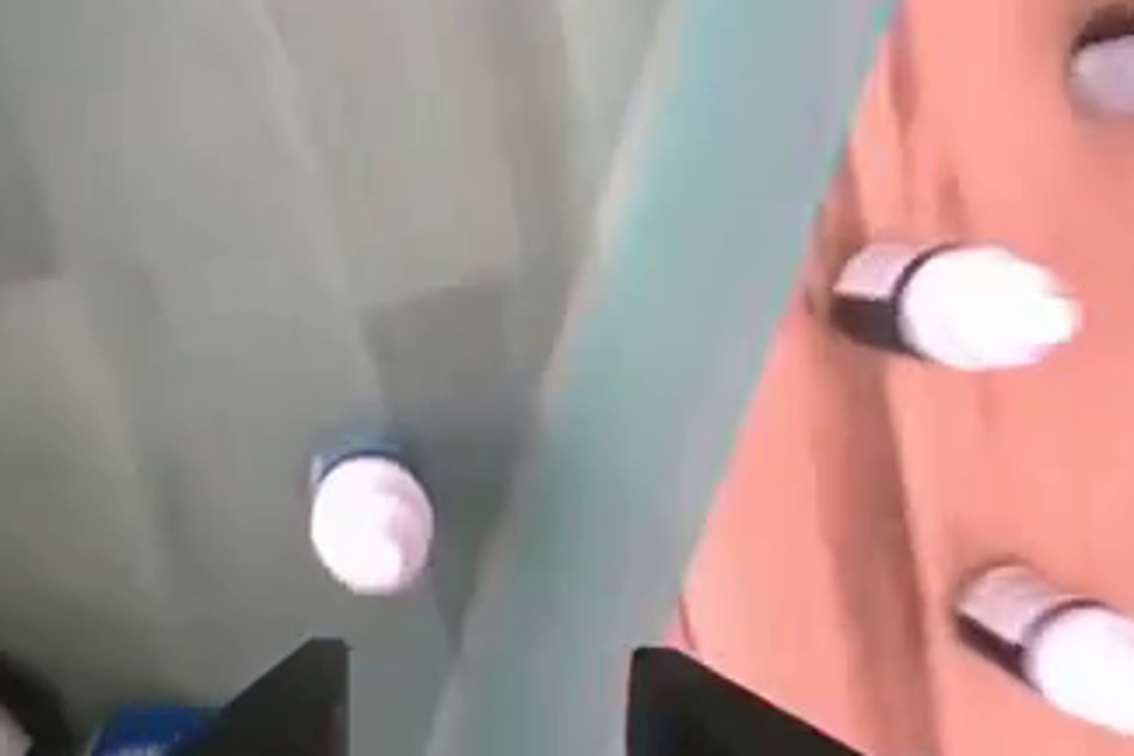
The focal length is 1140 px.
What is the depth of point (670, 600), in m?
0.207
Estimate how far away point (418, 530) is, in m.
0.160
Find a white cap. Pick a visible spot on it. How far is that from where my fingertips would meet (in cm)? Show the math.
Where the fingertips would meet: at (511, 706), depth ≈ 11.0 cm
White cap: at (372, 498), depth ≈ 16.1 cm
Forward = object depth − fingertip depth = 16.1 − 11.0 = 5.1 cm
Right of the fingertips ≈ -1.5 cm
Down from the fingertips ≈ -2.0 cm
Total distance = √(forward² + right² + down²) = √(5.1² + (-1.5)² + (-2.0)²) = 5.7 cm
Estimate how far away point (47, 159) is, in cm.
18.3
